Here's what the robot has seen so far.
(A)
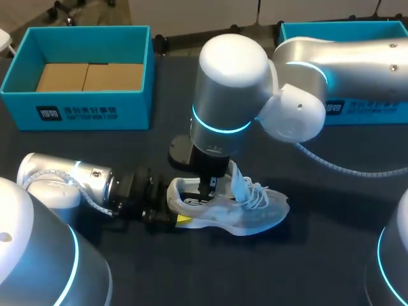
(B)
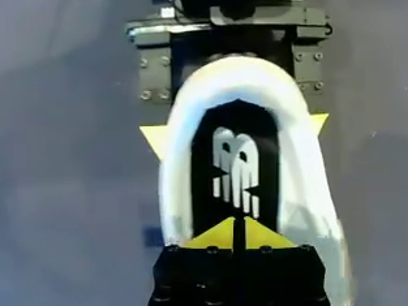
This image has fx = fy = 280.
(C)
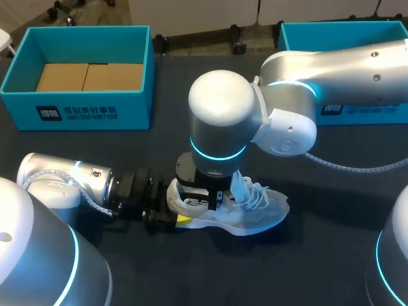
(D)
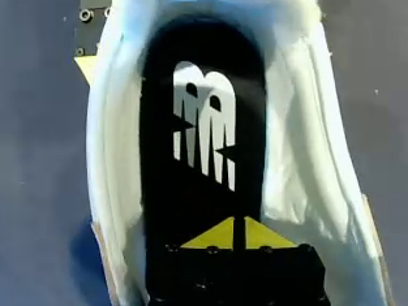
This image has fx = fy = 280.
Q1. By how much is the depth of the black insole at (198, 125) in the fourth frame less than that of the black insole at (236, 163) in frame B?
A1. 5 cm

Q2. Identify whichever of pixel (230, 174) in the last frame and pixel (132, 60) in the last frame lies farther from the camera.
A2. pixel (230, 174) in the last frame

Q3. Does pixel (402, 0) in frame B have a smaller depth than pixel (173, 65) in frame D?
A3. no

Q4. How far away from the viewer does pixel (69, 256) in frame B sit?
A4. roughly 23 cm

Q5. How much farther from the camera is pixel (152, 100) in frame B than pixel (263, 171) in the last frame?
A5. 5 cm

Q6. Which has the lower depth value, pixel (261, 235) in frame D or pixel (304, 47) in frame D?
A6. pixel (304, 47) in frame D

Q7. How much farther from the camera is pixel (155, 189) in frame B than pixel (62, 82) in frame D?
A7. 6 cm

